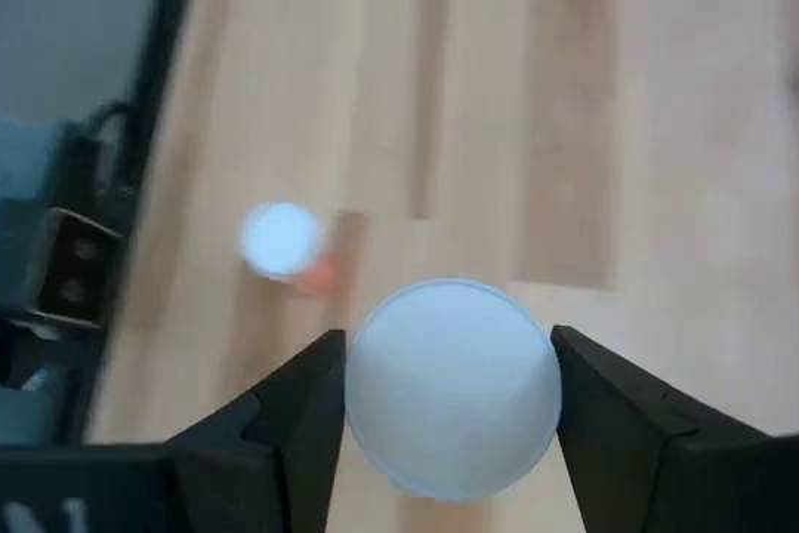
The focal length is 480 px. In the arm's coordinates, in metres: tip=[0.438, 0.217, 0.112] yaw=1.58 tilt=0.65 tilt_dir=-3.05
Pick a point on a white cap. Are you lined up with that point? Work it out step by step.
White cap: at (280, 239)
Going straight down, the gripper lands at: (441, 352)
Error right in the picture ≈ -0.054 m
Error up in the picture ≈ 0.045 m
Picture right, in the arm's axes = (cos(yaw), sin(yaw)) = (cos(1.58), sin(1.58)) = (-0.009, 1.000)
Picture up, in the arm's axes = (-sin(yaw), cos(yaw)) = (-1.000, -0.009)
Move = error right × picture right + error up × picture up = -0.054 × (-0.009, 1.000) + 0.045 × (-1.000, -0.009) = (-0.045, -0.054) m
Goal = tip + move = (0.438, 0.217) + (-0.045, -0.054) = (0.393, 0.163) m
Length of the move = √((-0.045)² + (-0.054)²) = 0.070 m
Lined up (within 0.02 m)? 0.070 ≥ 0.02, so no
